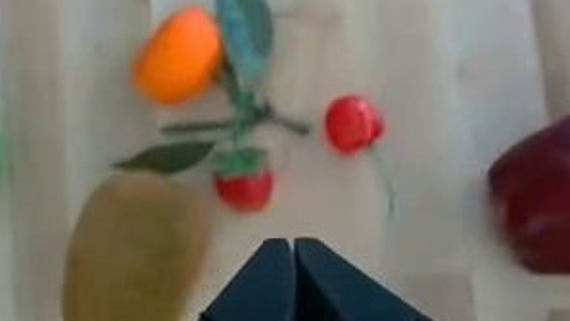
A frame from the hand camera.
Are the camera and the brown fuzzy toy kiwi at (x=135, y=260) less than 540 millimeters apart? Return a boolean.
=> True
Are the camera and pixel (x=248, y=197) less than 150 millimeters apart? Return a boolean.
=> False
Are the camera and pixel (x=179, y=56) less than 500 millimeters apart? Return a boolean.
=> True
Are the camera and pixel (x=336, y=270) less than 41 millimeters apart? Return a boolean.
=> False
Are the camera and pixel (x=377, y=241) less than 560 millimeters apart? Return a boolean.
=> True
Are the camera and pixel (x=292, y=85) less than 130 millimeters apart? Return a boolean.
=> False
